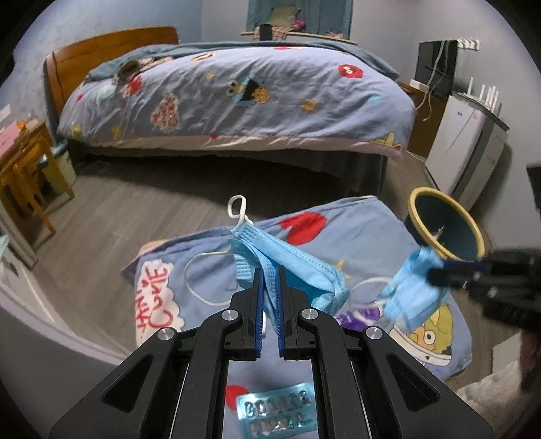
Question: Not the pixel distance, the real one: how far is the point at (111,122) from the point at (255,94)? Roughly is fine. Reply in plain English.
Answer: Roughly 0.76 m.

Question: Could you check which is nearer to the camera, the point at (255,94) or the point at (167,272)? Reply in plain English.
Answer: The point at (167,272), it seems.

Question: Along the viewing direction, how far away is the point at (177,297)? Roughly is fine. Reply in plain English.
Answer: Maybe 0.26 m.

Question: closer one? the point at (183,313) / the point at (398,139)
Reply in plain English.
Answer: Going with the point at (183,313).

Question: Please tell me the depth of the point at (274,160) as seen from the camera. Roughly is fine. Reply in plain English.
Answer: The depth is 0.68 m.

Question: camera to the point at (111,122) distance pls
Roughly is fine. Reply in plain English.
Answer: Maybe 0.71 m.

